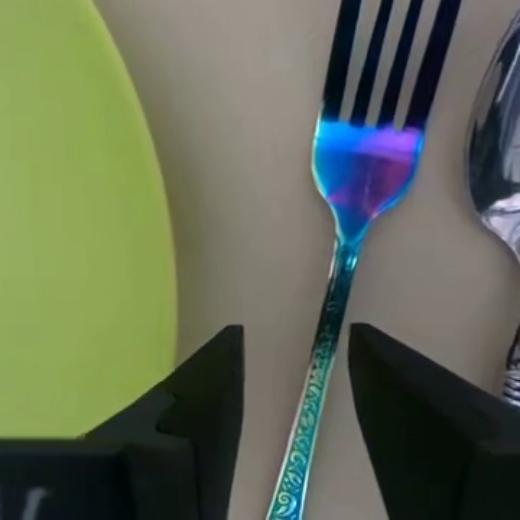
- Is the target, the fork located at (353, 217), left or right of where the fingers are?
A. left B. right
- B
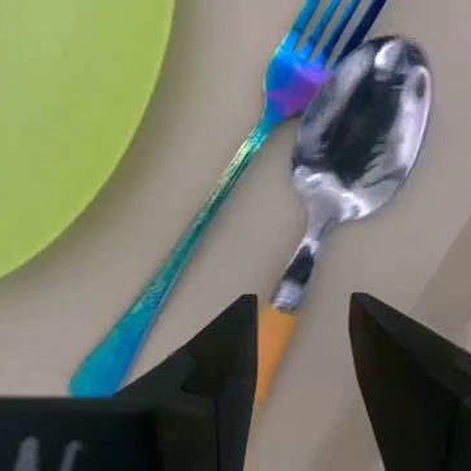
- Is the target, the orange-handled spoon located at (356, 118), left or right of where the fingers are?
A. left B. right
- B
